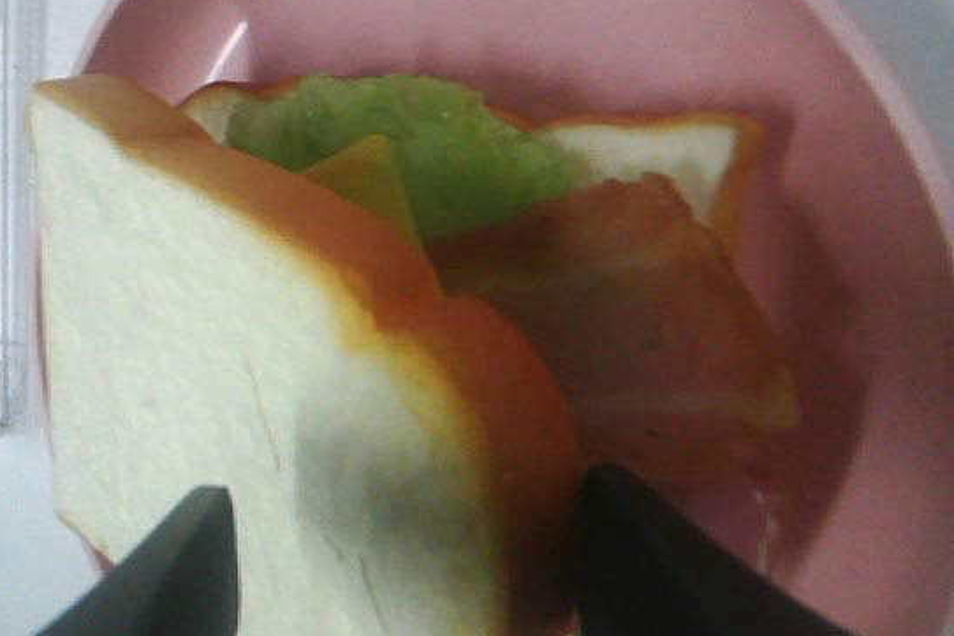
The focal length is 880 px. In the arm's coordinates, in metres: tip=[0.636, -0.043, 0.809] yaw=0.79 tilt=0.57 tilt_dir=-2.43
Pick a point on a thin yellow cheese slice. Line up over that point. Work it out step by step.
Thin yellow cheese slice: pixel (365, 187)
Going straight down, the gripper lands at: (392, 540)
Offset right in the picture ≈ -0.027 m
Offset up in the picture ≈ 0.040 m
Picture right, in the arm's axes = (cos(yaw), sin(yaw)) = (cos(0.79), sin(0.79)) = (0.704, 0.710)
Picture up, in the arm's axes = (-sin(yaw), cos(yaw)) = (-0.710, 0.704)
Move = offset right × picture right + offset up × picture up = -0.027 × (0.704, 0.710) + 0.040 × (-0.710, 0.704) = (-0.047, 0.009) m
New position = tip + move = (0.636, -0.043) + (-0.047, 0.009) = (0.589, -0.034) m
Distance to move = √((-0.047)² + 0.009²) = 0.048 m
Lined up before the move (within 0.02 m)? 0.048 ≥ 0.02, so no
